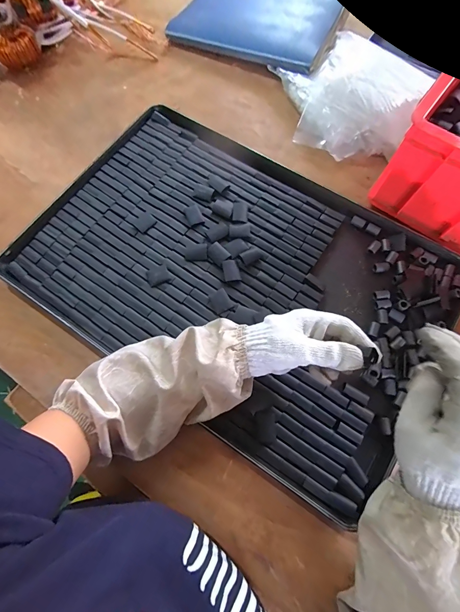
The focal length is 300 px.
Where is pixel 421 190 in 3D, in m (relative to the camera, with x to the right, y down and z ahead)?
(0.264, -0.160, 0.414)

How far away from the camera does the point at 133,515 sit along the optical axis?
0.26 meters

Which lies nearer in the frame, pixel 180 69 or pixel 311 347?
pixel 311 347

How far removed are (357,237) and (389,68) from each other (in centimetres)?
29.9

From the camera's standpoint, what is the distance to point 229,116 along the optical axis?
0.55 meters

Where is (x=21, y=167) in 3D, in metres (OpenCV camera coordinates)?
(-0.361, -0.240, 0.521)

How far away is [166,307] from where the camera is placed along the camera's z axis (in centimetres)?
42.5

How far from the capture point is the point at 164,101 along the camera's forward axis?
56.2 centimetres

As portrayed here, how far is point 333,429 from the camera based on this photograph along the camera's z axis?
37.2 cm

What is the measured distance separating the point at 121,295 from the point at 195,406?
0.20m

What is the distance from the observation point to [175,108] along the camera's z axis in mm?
547

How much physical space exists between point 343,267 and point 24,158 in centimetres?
57.9

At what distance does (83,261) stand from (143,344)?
17.2 centimetres

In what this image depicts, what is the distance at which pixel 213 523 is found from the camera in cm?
35.3

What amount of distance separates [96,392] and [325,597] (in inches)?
13.20

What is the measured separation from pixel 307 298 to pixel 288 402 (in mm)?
145

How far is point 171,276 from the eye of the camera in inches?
17.21

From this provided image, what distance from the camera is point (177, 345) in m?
0.32

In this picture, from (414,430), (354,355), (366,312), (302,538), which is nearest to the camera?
(414,430)

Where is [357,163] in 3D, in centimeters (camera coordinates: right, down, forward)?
(21.8, -24.5, 51.5)

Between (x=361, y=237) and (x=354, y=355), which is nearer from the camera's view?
(x=354, y=355)

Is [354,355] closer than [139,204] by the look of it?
Yes

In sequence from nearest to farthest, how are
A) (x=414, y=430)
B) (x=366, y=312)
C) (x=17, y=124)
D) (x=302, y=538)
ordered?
(x=414, y=430) < (x=302, y=538) < (x=366, y=312) < (x=17, y=124)
